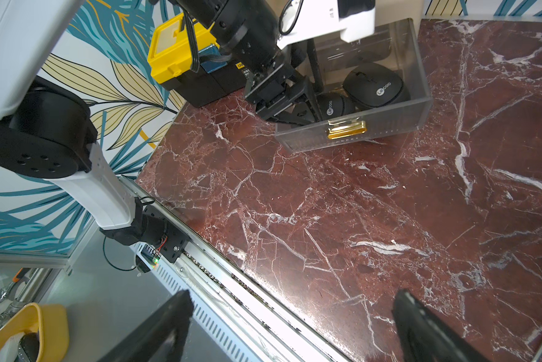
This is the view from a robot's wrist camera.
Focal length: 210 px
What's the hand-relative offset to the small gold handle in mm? 81 mm to the right, 28 mm up and 201 mm forward in the gripper frame.
